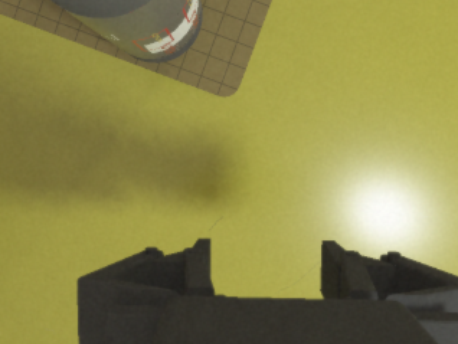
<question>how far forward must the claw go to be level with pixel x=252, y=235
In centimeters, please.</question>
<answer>8.5cm</answer>
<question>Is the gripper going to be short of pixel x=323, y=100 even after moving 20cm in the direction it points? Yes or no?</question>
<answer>No</answer>
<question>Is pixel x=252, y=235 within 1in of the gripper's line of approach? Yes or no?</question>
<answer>Yes</answer>
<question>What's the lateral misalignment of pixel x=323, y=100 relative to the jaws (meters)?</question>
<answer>Right 0.041m</answer>
